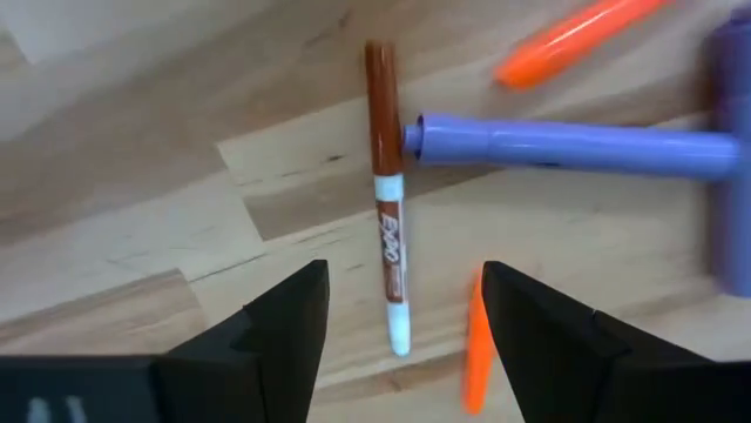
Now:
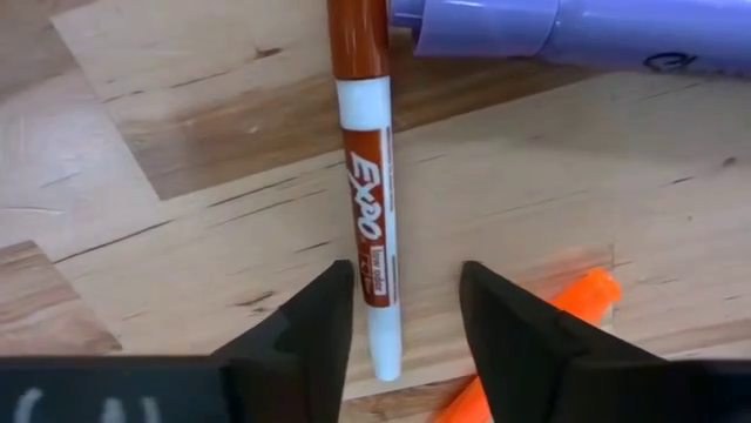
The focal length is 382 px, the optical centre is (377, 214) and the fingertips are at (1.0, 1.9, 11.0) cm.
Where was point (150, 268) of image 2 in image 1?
[249, 284]
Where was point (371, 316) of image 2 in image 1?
[390, 311]
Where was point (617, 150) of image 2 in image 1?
[532, 205]
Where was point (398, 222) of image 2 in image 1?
[408, 251]
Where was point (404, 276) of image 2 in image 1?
[413, 284]
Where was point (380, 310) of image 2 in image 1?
[396, 307]
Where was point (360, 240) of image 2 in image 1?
[386, 262]
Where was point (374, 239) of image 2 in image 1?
[394, 261]
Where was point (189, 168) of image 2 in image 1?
[283, 222]
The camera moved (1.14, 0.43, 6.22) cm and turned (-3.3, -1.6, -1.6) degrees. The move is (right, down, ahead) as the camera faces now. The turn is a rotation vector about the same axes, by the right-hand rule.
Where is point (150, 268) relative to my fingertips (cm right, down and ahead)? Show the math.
In image 1: (249, 284)
Lens distortion: small
With the camera's turn undone = (249, 284) rotated by (3.3, 1.6, 1.6) degrees = (260, 258)
Parallax in x = 260 - 150 = 110 px
Pixels from centre = 260 - 377 = -117 px
Depth = (focal length * move right - pixels from centre * move ahead) / parallax = (382 * 1.14 - (-117) * 6.22) / 110 = (435.48 - (-727.74)) / 110 = 1163.22 / 110 = 10.6 cm
Right of the camera = (x - centre x) * depth / focal length = (150 - 377) * 10.6 / 382 = -6.3 cm
Down from the camera = (y - centre y) * depth / focal length = (268 - 214) * 10.6 / 382 = 1.5 cm
Offset = (right, down, depth) - fingertips = (-6.3, 1.5, 10.6) - (1.0, 1.9, 11.0) = (-7.3, -0.4, -0.4) cm
If I closed now, would that point be between the fingertips? no
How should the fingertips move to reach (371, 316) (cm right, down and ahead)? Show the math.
In image 1: (390, 311)
Lens distortion: small
With the camera's turn undone = (390, 311) rotated by (3.3, 1.6, 1.6) degrees = (398, 288)
Parallax in y = 288 - 316 = -28 px
Pixels from centre = 288 - 214 = 74 px
Depth = (focal length * move down - pixels from centre * move ahead) / parallax = (382 * 0.43 - 74 * 6.22) / (-28) = (164.26 - 460.28) / (-28) = -296.02 / (-28) = 10.6 cm
Right of the camera = (x - centre x) * depth / focal length = (371 - 377) * 10.6 / 382 = -0.2 cm
Down from the camera = (y - centre y) * depth / focal length = (316 - 214) * 10.6 / 382 = 2.8 cm
Offset = (right, down, depth) - fingertips = (-0.2, 2.8, 10.6) - (1.0, 1.9, 11.0) = (-1.2, 0.9, -0.4) cm
If I closed now, would that point be between the fingertips? yes
